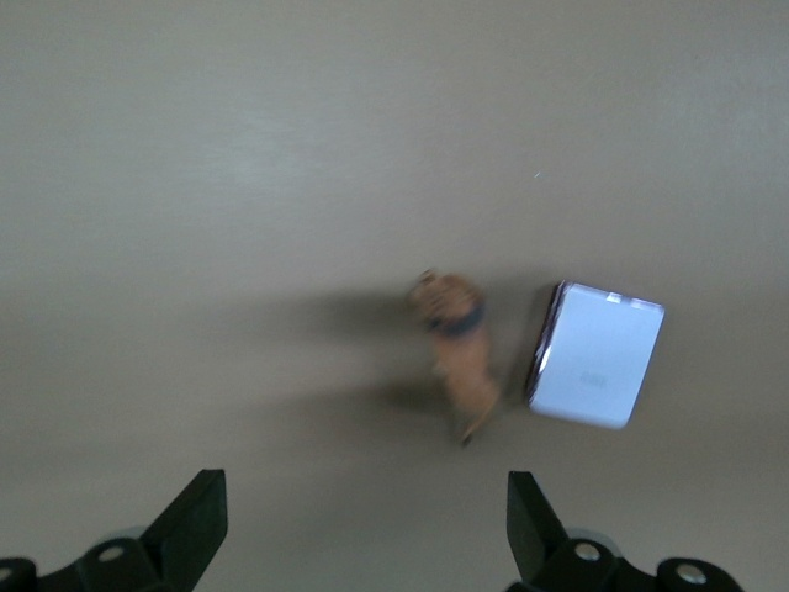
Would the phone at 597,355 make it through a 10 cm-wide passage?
Yes
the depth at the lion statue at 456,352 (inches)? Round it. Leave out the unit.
11
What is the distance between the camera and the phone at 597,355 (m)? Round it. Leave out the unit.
0.31
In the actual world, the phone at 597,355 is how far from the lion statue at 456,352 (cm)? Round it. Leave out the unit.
10
